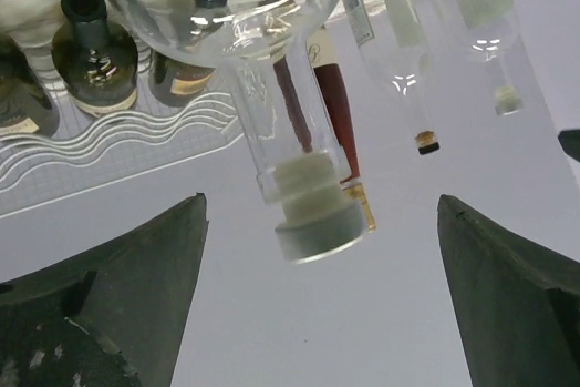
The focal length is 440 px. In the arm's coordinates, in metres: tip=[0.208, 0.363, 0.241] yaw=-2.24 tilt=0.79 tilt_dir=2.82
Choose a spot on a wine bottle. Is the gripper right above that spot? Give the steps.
Wine bottle: at (94, 51)
Going straight down, the gripper lands at: (320, 194)
Error right in the image ~ -0.167 m
Error up in the image ~ -0.229 m (measured parallel to the ground, though from here the point appears above the landing spot)
Image right, in the arm's axes = (cos(yaw), sin(yaw)) = (cos(-2.24), sin(-2.24)) = (-0.620, -0.784)
Image up, in the arm's axes = (-sin(yaw), cos(yaw)) = (0.784, -0.620)
Move = error right * image right + error up * image up = -0.167 * (-0.620, -0.784) + (-0.229) * (0.784, -0.620) = (-0.076, 0.273) m
Target = tip + move = (0.208, 0.363) + (-0.076, 0.273) = (0.132, 0.636) m
Length of the move = sqrt((-0.076)**2 + 0.273**2) = 0.283 m
Lined up (within 0.02 m)? 0.283 >= 0.02, so no
